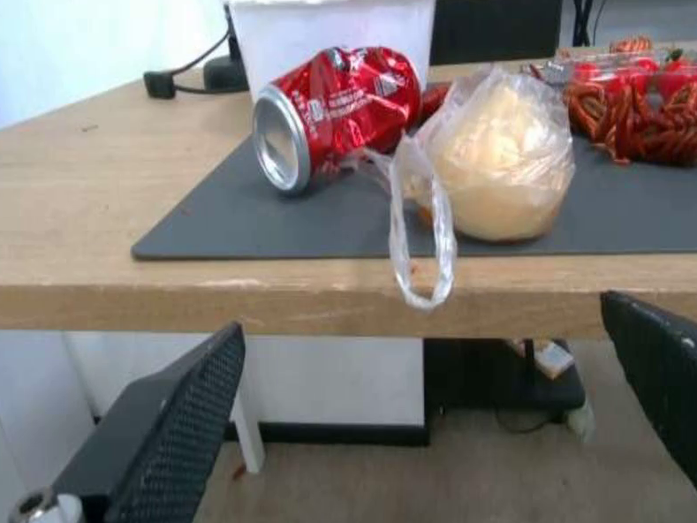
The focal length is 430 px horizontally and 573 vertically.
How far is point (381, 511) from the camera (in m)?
1.043
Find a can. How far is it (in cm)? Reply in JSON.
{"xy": [347, 102], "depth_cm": 31.7}
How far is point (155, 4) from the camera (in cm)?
81.2
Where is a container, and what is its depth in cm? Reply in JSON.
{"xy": [283, 26], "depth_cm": 37.8}
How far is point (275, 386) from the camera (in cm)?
117.5
